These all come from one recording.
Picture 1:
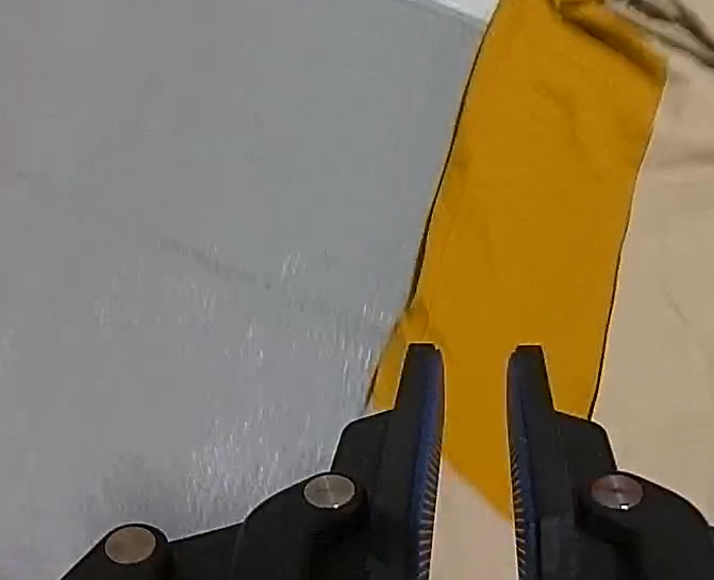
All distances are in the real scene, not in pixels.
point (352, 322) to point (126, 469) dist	122 millimetres.
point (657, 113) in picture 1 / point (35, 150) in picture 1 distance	349 millimetres.
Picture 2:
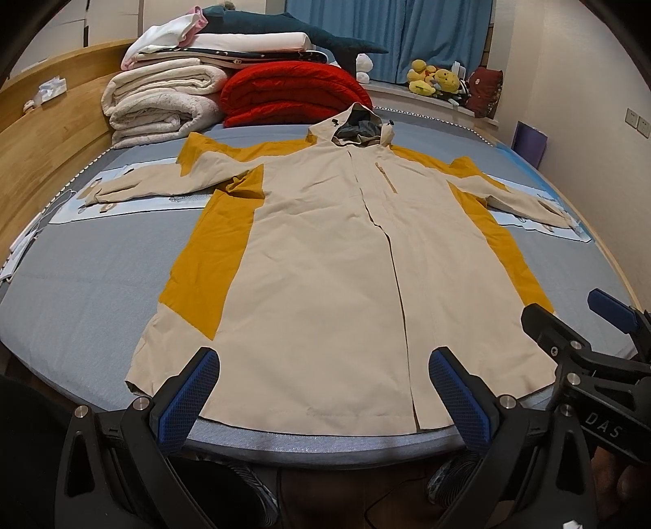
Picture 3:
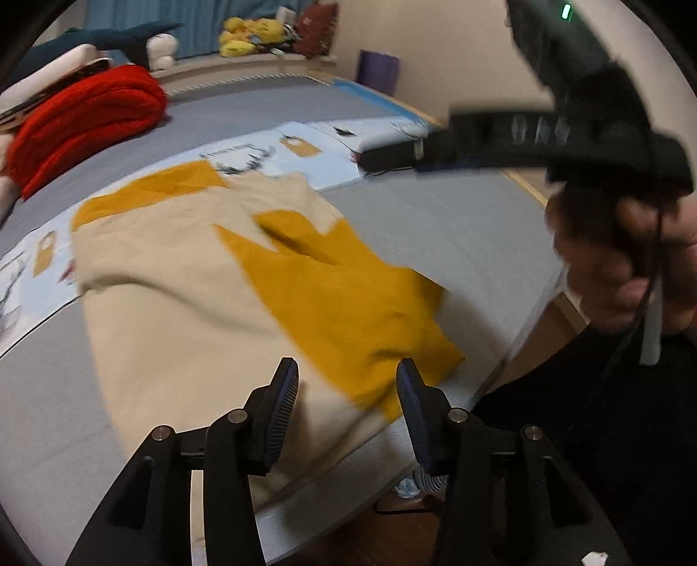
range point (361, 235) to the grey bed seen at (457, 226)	208 millimetres.
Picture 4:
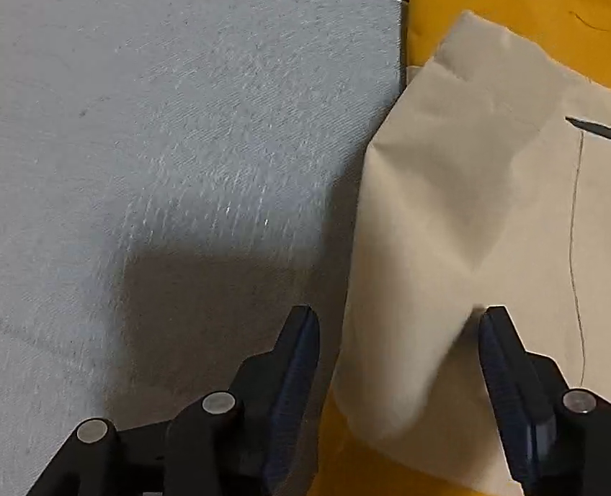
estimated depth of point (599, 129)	147 millimetres.
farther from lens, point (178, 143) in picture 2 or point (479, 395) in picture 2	Point (178, 143) in picture 2.
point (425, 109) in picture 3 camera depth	1081 millimetres.
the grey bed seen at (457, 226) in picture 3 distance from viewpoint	466 millimetres.
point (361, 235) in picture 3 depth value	392 millimetres.
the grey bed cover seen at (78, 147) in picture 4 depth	161 millimetres.
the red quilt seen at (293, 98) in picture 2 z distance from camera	731 millimetres.
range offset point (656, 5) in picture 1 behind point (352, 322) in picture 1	71 millimetres.
